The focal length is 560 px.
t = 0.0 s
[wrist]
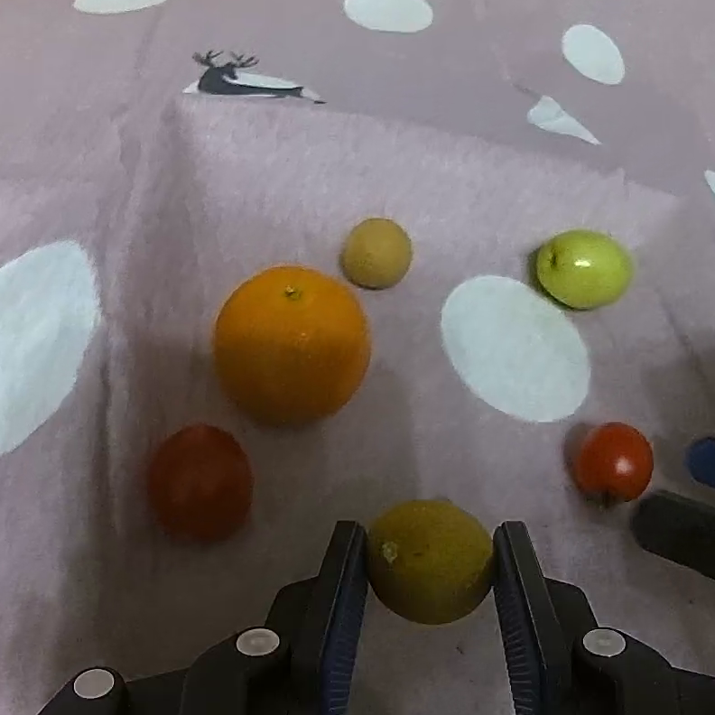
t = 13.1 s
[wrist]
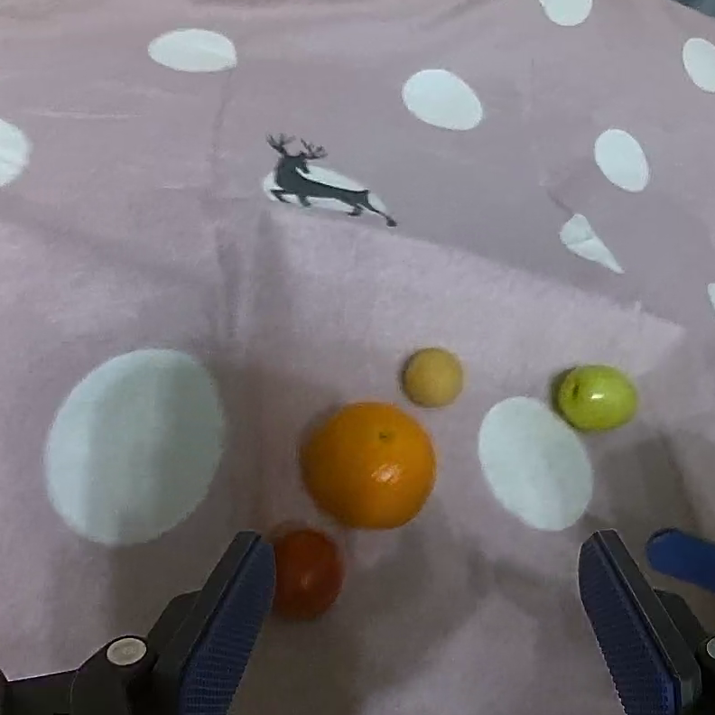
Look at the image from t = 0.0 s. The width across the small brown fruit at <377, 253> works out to 2.6 cm.
